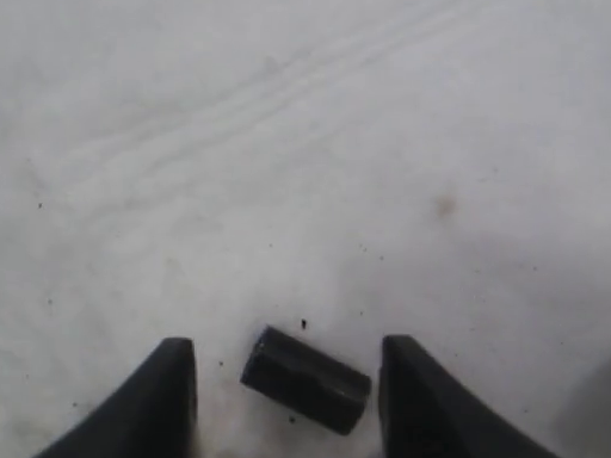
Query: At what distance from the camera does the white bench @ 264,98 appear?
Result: About 17.5 cm.
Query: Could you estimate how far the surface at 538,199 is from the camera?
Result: About 17.9 cm.
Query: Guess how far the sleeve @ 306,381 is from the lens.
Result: About 16.6 cm.
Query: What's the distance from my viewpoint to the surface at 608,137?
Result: About 17.9 cm.
